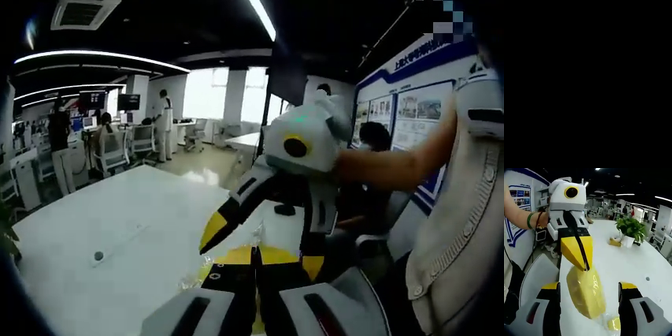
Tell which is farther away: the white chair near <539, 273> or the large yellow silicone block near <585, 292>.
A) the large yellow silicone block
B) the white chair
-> B
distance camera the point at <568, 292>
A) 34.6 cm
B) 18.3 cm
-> A
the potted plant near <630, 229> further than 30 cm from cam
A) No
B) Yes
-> B
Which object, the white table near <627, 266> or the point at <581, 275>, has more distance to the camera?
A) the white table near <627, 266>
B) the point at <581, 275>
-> A
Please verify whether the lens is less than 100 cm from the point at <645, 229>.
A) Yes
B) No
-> A
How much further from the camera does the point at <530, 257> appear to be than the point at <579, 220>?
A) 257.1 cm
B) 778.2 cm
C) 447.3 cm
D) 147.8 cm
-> D
